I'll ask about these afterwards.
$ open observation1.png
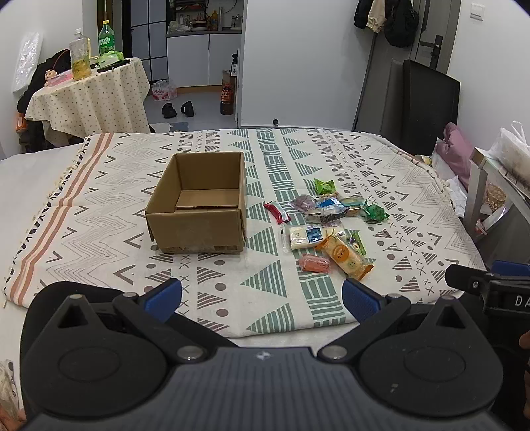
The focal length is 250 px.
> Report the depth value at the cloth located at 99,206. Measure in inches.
20.1 in.
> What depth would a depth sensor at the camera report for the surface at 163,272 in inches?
15.2 in.
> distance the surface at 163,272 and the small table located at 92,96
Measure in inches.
31.9 in.
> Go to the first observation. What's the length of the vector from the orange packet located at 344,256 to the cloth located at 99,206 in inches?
22.1 in.
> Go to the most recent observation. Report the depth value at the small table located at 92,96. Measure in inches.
27.5 in.
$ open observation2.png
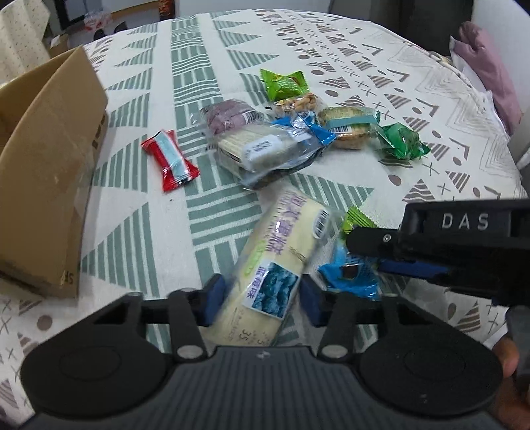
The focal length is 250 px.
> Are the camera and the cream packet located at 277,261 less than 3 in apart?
No.
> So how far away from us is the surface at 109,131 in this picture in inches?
8.3 in.
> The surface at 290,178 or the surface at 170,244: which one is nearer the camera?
The surface at 170,244.
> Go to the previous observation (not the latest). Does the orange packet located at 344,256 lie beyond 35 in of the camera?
No.
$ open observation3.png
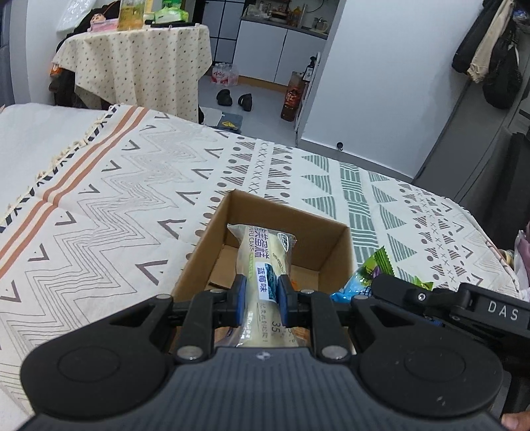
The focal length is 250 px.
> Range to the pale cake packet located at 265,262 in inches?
5.6 in.
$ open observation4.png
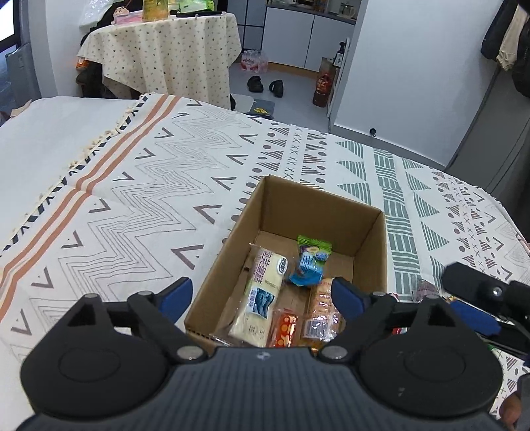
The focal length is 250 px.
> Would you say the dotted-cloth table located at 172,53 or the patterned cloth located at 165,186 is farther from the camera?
The dotted-cloth table.
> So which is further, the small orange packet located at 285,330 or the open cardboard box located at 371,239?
The open cardboard box.
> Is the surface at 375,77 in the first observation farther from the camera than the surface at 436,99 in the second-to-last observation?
Yes.
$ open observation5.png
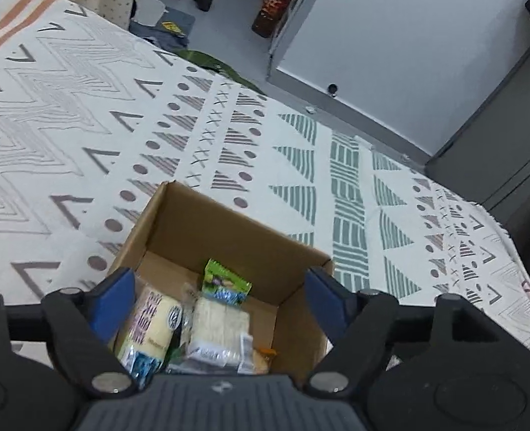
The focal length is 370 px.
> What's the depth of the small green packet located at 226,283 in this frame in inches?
12.9 in.
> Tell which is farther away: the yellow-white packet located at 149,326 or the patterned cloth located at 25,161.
The patterned cloth.
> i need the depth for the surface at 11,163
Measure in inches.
12.4 in.
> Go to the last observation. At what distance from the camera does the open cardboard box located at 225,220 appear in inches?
11.5 in.
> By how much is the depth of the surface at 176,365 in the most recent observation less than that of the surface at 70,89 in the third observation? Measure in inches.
22.7 in.
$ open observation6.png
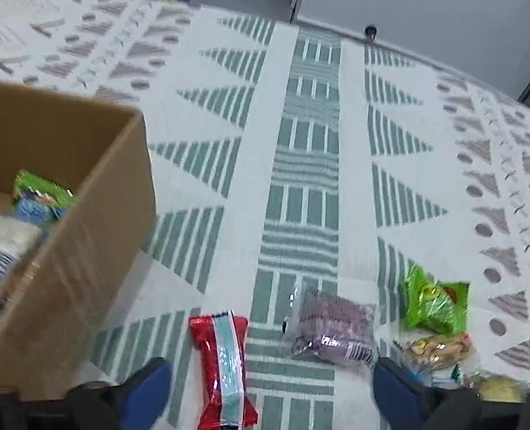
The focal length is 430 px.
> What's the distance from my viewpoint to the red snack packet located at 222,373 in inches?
8.1 in.
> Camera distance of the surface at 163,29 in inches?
17.5 in.
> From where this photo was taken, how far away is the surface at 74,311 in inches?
6.4 in.
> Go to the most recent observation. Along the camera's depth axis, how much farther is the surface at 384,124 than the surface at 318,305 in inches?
6.4 in.
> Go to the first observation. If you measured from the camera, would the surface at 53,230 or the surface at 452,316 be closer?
The surface at 452,316.
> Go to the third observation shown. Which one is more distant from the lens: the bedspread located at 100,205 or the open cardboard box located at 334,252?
The bedspread.
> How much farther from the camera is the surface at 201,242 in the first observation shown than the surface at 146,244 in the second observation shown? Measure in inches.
9.2 in.
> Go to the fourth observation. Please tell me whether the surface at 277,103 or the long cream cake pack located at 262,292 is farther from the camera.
The surface at 277,103.
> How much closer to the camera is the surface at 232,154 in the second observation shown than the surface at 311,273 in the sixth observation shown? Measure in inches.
4.3 in.
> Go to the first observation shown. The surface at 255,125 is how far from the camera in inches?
69.0 in.
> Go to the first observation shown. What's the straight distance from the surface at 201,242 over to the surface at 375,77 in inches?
67.6 in.
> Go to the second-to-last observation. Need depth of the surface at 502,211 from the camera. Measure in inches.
47.7 in.
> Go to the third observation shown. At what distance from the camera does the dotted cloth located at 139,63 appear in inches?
22.3 in.
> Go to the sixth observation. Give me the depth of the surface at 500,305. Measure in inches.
11.4 in.
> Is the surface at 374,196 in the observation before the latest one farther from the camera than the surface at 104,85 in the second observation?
Yes.
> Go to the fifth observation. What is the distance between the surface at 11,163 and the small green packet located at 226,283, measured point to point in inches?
10.0 in.
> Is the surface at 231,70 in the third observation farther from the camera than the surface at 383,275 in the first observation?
Yes.
